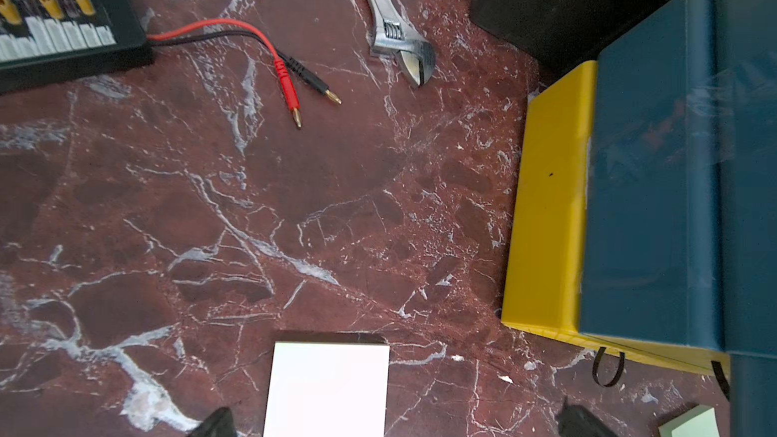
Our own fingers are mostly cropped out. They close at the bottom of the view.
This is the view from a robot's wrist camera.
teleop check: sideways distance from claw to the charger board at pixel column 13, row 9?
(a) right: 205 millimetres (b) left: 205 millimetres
b
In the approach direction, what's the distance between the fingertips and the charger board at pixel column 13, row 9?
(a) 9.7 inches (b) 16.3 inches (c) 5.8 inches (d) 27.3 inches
c
